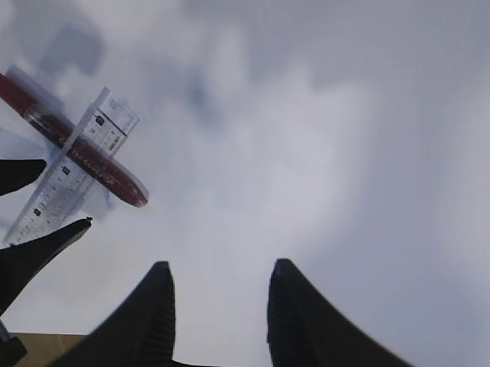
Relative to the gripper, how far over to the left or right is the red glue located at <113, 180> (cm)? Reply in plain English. Lining my fingers up with the red glue located at <113, 180> takes a sideways move of 6.7 cm left.
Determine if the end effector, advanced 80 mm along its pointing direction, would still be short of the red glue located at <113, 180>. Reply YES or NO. YES
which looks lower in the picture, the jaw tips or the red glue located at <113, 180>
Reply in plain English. In the picture, the jaw tips appear lower than the red glue located at <113, 180>.
